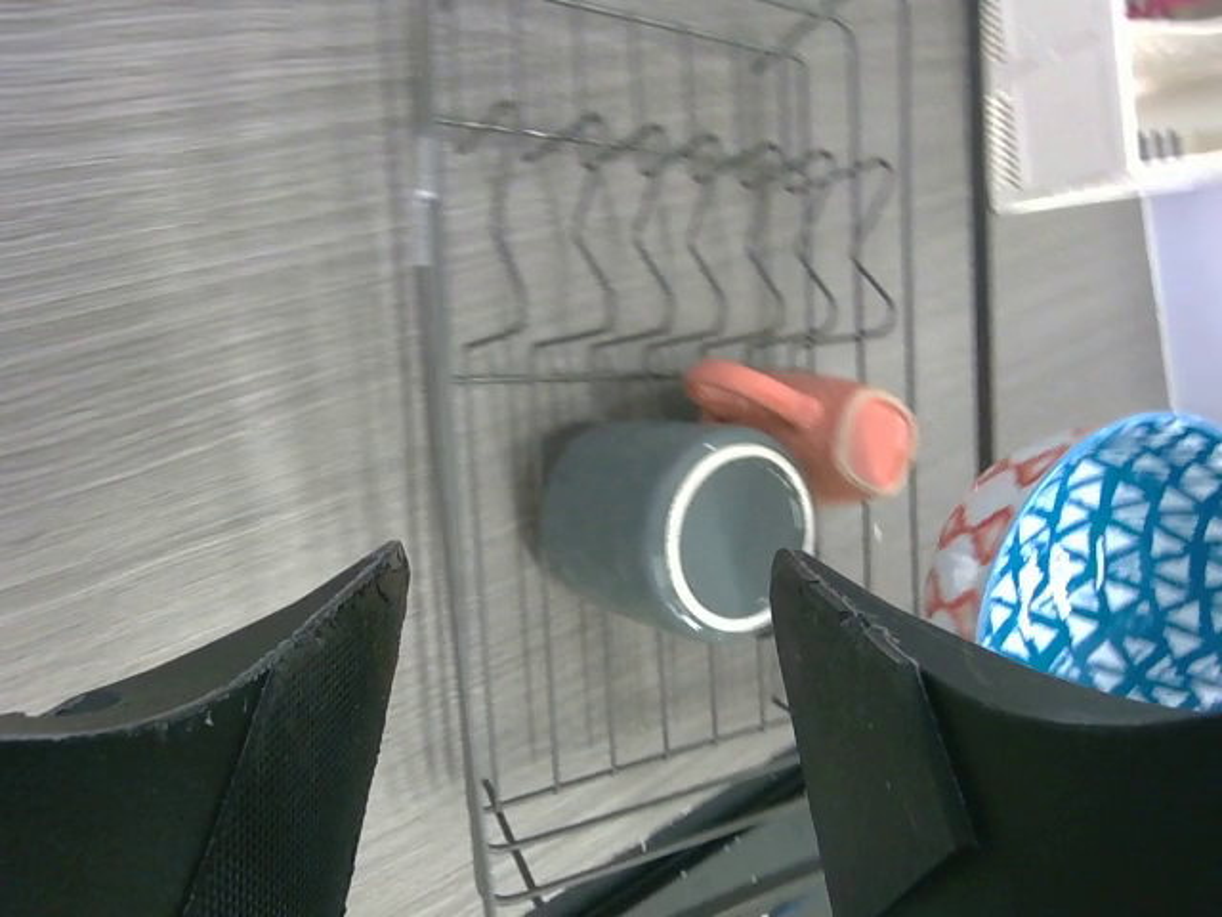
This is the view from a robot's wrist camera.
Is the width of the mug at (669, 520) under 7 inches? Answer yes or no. Yes
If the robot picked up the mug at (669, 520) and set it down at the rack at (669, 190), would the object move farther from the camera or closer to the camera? farther
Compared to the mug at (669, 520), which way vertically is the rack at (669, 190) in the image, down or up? up
